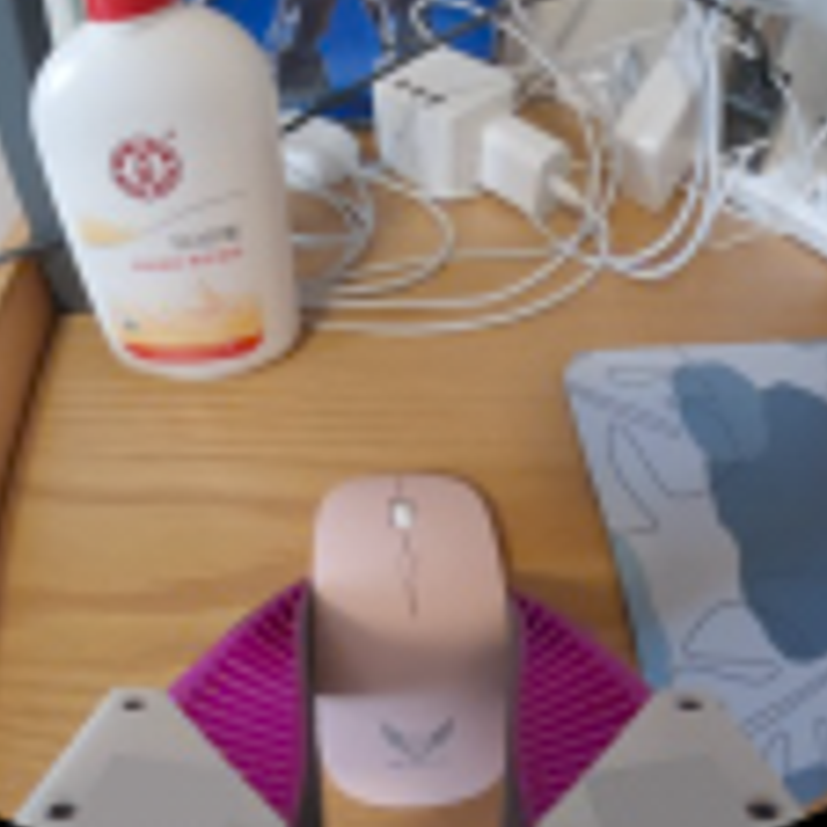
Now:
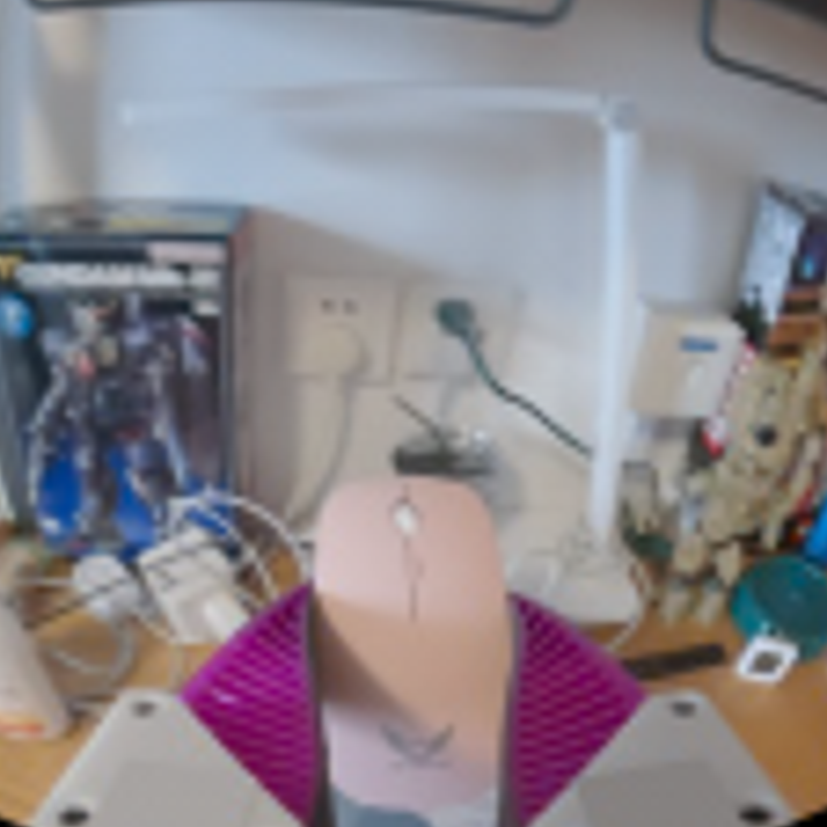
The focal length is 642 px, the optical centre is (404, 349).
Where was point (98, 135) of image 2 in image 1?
out of view
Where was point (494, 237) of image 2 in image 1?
out of view
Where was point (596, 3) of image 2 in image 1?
out of view
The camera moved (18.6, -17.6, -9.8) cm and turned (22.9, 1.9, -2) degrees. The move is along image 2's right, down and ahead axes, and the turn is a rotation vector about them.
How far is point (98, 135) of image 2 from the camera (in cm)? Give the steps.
In image 1: out of view, so can't triangulate
Estimated depth ≈ 43.2 cm
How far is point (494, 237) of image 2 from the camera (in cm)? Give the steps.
In image 1: out of view, so can't triangulate
Estimated depth ≈ 49.5 cm
